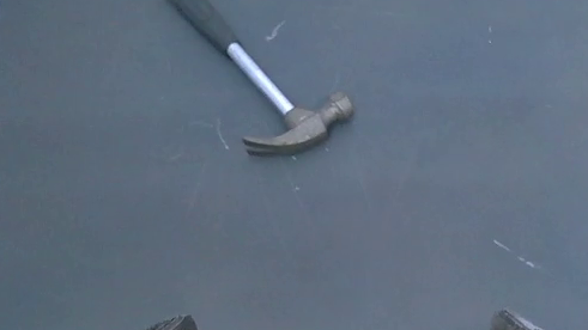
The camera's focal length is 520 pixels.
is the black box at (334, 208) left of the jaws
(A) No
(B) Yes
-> (B) Yes
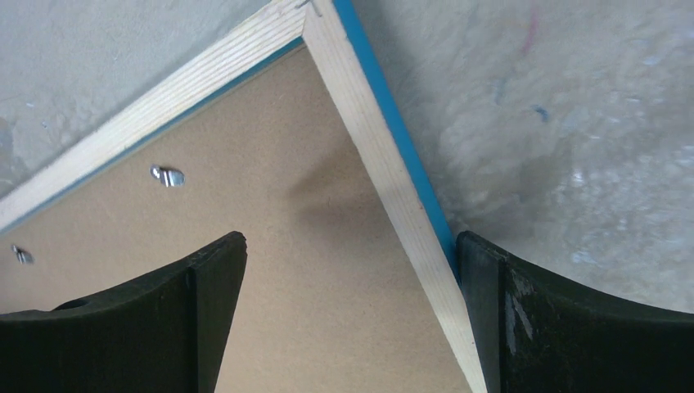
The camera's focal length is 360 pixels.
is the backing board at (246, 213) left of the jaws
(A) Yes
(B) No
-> (A) Yes
